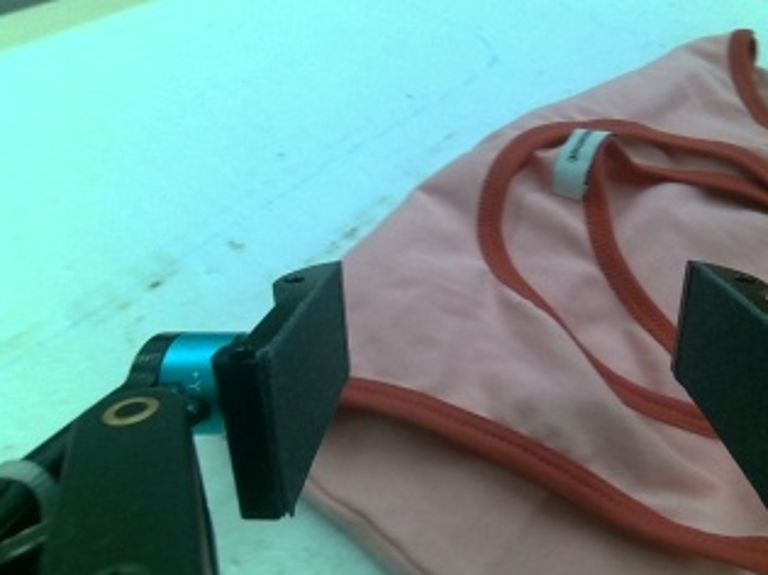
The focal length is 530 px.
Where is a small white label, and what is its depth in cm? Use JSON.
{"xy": [581, 164], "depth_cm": 21.0}
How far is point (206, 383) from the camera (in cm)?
8.0
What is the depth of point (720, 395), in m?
0.094
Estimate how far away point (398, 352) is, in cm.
17.2
